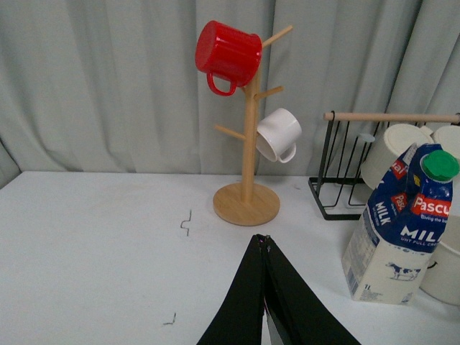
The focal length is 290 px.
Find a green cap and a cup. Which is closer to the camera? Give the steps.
Green cap: at (440, 164), depth ≈ 27.2 cm
Cup: at (278, 131), depth ≈ 46.7 cm
Compare the depths: 27.2 < 46.7
Answer: green cap
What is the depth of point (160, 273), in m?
0.41
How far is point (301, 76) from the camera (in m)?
0.49
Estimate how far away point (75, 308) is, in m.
0.35
